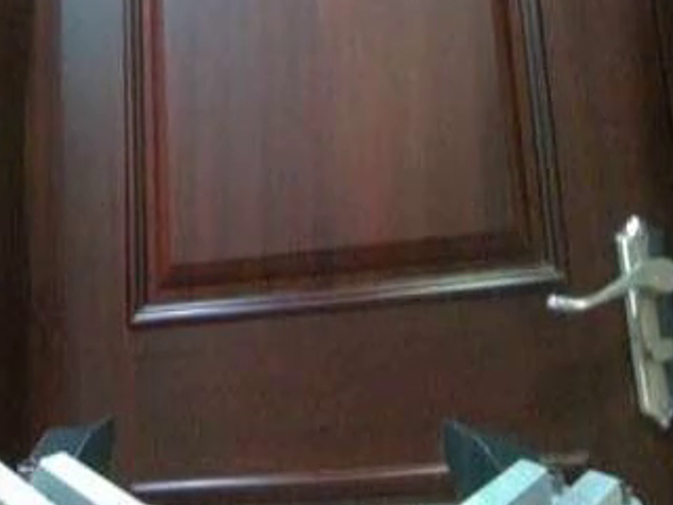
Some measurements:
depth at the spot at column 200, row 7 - 73.7 cm
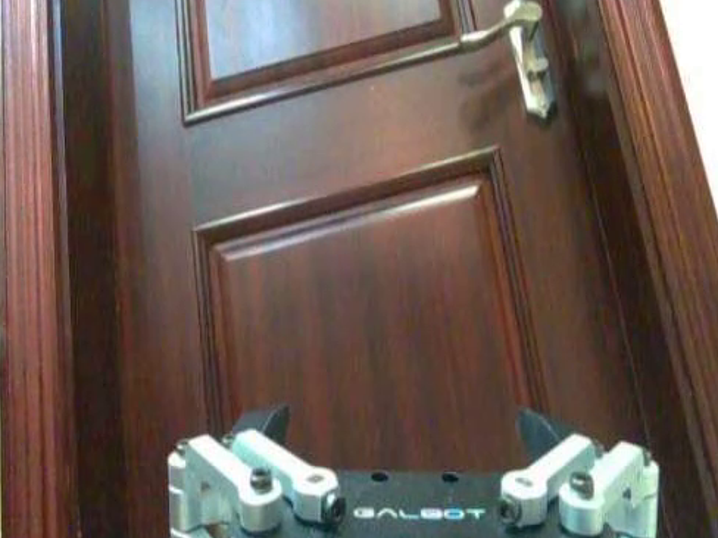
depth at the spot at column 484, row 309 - 62.1 cm
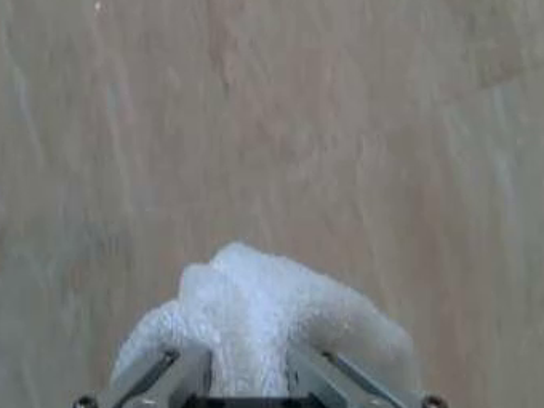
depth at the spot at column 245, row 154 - 28.7 cm
